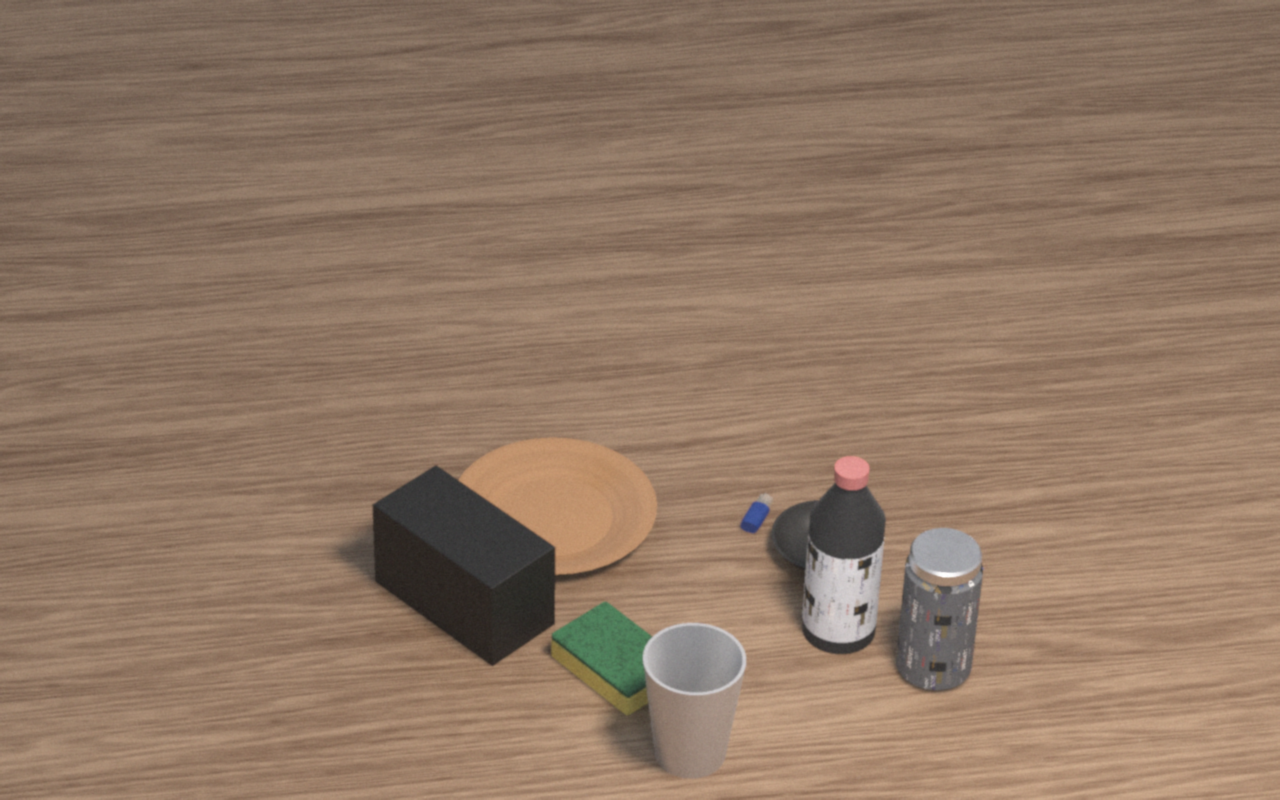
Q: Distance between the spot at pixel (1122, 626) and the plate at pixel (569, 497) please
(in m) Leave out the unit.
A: 0.53
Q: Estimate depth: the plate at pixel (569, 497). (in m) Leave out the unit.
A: 3.15
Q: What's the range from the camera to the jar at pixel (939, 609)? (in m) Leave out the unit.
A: 2.90
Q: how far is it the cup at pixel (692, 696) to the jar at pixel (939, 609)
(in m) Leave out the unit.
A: 0.25
